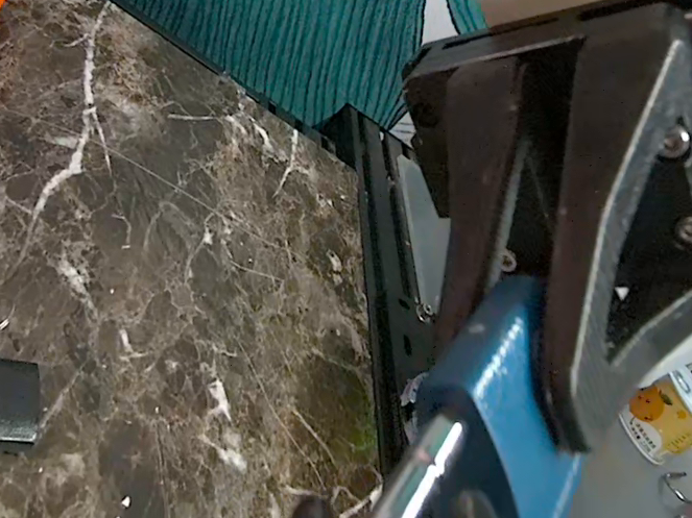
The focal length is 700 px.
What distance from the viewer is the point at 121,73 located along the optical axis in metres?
0.457

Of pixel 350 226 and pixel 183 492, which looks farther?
pixel 350 226

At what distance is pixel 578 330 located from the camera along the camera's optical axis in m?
0.119

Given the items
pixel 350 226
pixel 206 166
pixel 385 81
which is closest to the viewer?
pixel 206 166

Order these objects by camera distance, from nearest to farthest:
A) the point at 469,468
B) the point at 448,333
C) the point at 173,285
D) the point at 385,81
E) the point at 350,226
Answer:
1. the point at 469,468
2. the point at 448,333
3. the point at 173,285
4. the point at 350,226
5. the point at 385,81

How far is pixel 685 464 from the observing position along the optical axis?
2.399 ft

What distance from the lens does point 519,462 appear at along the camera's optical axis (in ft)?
0.368

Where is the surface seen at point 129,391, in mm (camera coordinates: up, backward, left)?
(-53, -340, 97)

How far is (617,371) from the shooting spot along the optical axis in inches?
5.07

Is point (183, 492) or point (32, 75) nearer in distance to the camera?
point (183, 492)

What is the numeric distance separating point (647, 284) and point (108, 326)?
0.863ft

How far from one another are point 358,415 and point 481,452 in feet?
1.111

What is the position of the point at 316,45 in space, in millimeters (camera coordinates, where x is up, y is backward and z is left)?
(182, -617, 26)

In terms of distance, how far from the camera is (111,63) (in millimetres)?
453

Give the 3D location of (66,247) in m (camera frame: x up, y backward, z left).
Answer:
(0.008, -0.356, 0.136)

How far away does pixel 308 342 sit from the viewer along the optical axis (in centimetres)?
44.3

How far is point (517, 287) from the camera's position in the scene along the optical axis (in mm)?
128

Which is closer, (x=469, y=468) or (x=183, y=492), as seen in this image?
(x=469, y=468)

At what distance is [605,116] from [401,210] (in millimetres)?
482

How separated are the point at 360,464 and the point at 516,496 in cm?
31.8

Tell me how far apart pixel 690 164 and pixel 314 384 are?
308 millimetres

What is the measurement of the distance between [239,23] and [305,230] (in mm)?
207

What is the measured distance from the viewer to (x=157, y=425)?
34.1cm
